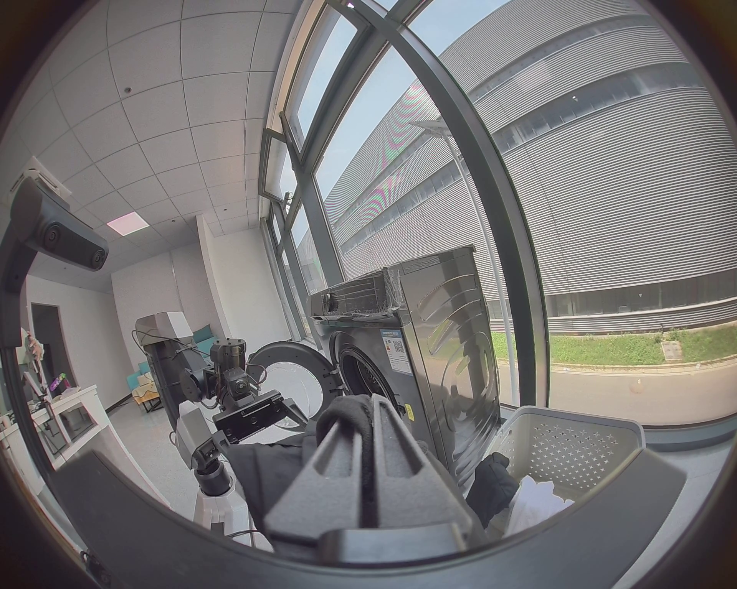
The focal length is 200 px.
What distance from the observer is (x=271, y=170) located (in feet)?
7.918

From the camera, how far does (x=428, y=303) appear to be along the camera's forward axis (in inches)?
17.90

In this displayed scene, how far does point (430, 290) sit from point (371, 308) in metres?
0.146

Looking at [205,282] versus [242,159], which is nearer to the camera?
[242,159]

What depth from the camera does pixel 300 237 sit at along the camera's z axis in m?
2.869

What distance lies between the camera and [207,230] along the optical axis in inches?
125.69

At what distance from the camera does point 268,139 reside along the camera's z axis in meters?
1.824

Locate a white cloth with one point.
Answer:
[538, 499]

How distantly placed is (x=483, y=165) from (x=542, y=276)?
407 mm

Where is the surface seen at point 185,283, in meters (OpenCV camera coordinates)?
(-4.123, -0.252, 3.532)

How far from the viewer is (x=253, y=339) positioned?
4027 millimetres

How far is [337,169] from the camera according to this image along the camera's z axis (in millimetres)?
1462

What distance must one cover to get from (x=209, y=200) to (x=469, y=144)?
3.877m

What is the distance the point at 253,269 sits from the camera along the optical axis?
13.724ft

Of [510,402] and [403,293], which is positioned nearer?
[403,293]

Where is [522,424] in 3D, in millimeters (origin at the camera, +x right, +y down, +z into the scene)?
(459, 389, 437)

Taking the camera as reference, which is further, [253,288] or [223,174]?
[253,288]

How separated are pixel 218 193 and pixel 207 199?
0.828ft
